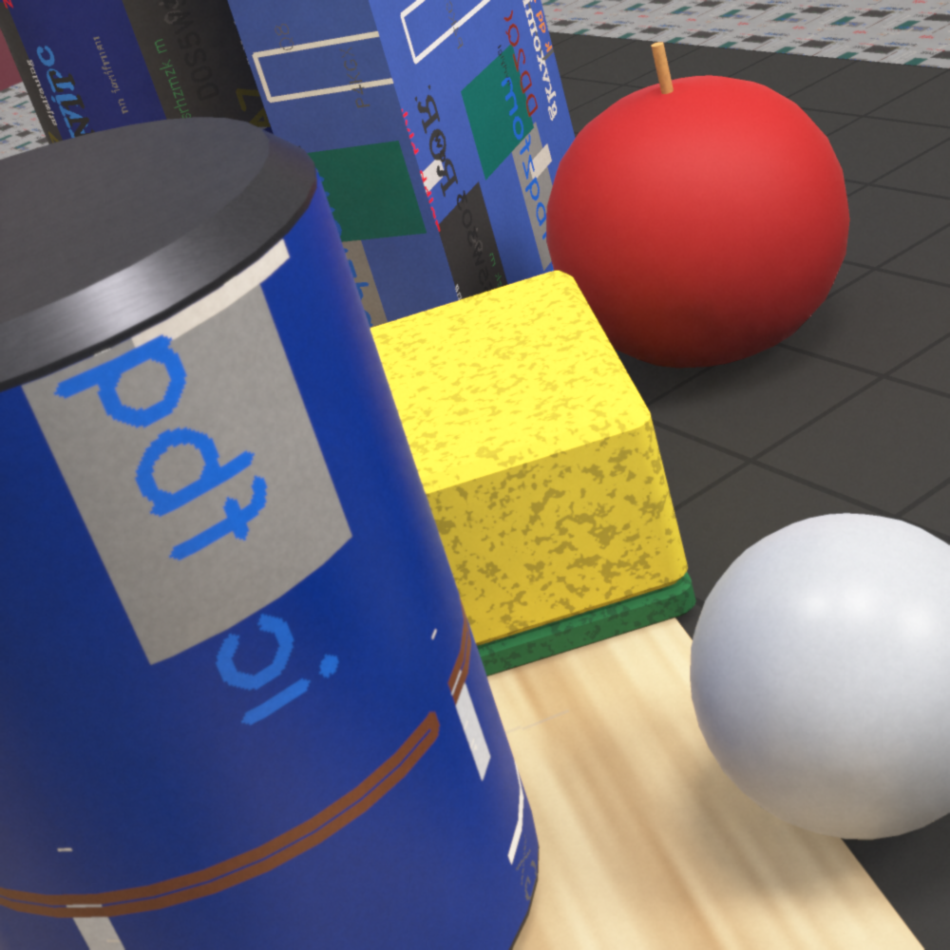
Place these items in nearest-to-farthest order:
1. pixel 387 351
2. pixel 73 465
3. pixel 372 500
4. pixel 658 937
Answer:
pixel 73 465 < pixel 372 500 < pixel 658 937 < pixel 387 351

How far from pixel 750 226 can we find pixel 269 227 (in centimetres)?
16.7

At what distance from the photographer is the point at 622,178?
1.029 ft

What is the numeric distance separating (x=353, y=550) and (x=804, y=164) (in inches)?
6.91

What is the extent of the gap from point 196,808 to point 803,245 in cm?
19.1

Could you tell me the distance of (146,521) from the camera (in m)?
0.16

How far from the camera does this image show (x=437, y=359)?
286 millimetres

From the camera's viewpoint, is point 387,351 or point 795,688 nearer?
point 795,688

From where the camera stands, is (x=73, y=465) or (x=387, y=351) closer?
(x=73, y=465)

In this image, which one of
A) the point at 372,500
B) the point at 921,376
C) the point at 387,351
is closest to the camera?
the point at 372,500

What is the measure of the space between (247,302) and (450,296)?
7.87 inches

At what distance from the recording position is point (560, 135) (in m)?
0.41

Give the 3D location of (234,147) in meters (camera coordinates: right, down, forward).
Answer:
(-0.027, -0.037, 0.179)

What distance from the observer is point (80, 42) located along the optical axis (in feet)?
1.23

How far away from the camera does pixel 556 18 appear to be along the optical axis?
11.879ft

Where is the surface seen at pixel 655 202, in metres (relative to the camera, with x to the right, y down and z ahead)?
(0.036, -0.054, 0.310)

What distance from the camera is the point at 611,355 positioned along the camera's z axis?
0.27m

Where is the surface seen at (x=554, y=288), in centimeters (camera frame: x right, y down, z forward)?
(1.5, -3.6, 30.0)

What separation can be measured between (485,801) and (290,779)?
0.04m

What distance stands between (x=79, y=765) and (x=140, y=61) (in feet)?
0.82

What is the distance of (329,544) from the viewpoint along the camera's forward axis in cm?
17.1

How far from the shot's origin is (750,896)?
209 mm

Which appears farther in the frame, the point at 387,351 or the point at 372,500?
the point at 387,351
